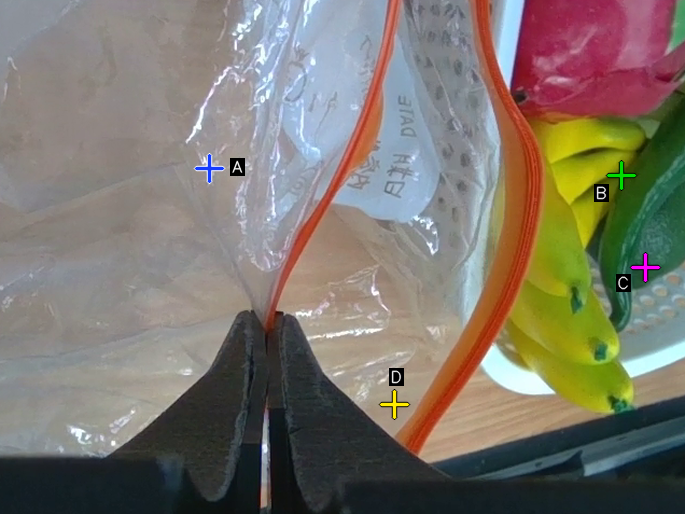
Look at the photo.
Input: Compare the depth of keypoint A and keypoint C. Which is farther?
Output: Keypoint C
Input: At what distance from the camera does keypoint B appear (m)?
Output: Roughly 0.381 m
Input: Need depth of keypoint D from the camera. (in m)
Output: Roughly 0.401 m
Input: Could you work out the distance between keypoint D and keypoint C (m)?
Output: Roughly 0.161 m
